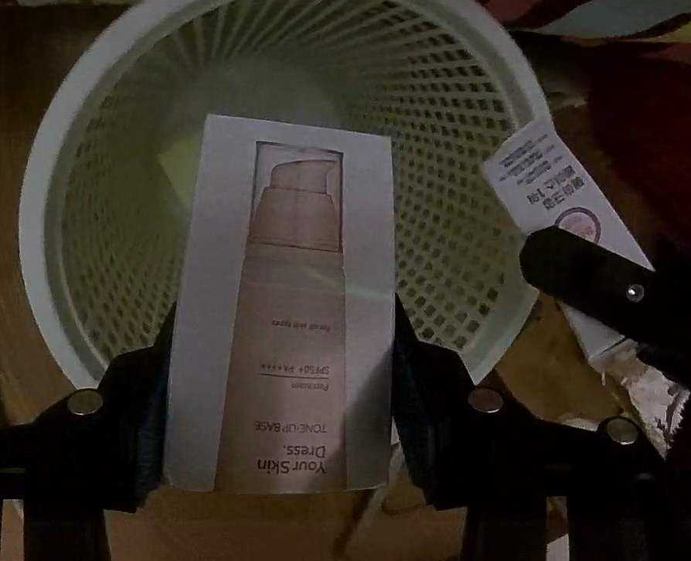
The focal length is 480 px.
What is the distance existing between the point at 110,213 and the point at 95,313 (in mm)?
64

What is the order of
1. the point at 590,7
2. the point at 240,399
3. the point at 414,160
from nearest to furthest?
1. the point at 240,399
2. the point at 590,7
3. the point at 414,160

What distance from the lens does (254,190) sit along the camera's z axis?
0.332 ft

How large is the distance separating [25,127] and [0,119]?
0.025 m

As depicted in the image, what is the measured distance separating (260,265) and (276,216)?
0.038 ft

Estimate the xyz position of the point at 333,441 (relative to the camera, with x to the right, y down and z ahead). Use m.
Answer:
(-0.002, 0.033, 0.095)

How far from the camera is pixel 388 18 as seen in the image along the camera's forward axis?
0.190 meters

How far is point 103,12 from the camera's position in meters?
0.290

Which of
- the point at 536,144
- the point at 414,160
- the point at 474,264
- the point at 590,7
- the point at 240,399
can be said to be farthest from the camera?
the point at 414,160

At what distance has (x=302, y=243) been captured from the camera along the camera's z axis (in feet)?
0.333

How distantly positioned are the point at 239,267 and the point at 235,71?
0.910ft

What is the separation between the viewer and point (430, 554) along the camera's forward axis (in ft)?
2.600

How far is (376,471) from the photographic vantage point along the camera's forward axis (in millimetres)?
96

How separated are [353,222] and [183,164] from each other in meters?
0.255

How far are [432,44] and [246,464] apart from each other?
0.192m

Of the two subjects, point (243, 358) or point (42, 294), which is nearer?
point (243, 358)

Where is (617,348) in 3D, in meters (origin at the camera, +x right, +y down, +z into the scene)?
(0.073, 0.021, 0.112)

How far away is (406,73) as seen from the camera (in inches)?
9.88

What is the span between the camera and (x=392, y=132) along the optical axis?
1.055ft

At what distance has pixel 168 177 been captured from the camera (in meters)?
0.321

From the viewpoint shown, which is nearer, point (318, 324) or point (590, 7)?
point (318, 324)

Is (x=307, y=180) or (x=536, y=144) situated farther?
(x=536, y=144)

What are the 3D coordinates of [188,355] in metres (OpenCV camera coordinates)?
(-0.031, 0.016, 0.091)
